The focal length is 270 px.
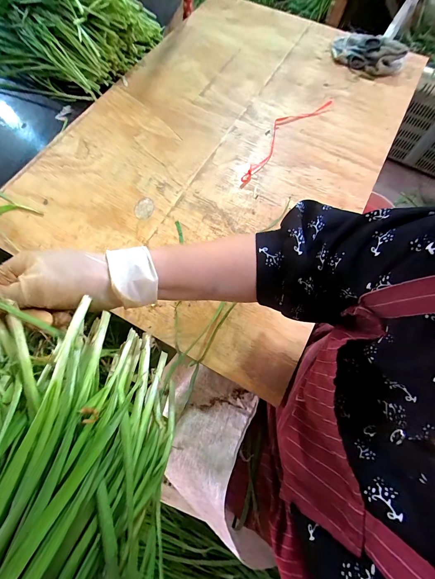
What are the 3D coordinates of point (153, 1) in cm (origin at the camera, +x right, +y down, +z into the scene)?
(-20.3, -90.9, 86.1)

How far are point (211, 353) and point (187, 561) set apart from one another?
0.478m

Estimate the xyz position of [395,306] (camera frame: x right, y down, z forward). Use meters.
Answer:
(0.134, 0.013, 0.205)

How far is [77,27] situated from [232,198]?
0.474 metres

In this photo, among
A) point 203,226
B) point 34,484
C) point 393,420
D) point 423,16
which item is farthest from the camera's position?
point 423,16

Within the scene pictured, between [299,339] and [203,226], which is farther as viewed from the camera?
[203,226]

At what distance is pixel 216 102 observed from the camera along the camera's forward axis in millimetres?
612

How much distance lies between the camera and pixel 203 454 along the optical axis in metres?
0.370

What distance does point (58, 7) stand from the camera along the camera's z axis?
571 mm

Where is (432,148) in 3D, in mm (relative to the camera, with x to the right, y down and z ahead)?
(963, -635, 1226)

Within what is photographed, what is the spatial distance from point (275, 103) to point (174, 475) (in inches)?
29.76

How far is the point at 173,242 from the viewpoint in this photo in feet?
1.560

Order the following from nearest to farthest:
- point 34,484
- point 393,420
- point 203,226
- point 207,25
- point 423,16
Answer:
point 34,484 < point 393,420 < point 203,226 < point 207,25 < point 423,16

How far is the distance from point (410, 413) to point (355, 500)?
0.244 ft

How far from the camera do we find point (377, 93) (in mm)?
663

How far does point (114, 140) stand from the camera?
560 mm

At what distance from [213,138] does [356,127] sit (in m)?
0.319

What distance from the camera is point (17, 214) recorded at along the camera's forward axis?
1.599ft

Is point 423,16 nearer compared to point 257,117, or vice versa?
point 257,117

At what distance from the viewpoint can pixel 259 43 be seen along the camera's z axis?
28.62 inches

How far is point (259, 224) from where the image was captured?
494 mm

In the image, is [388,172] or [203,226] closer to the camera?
[203,226]

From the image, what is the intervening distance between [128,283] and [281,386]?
0.271m
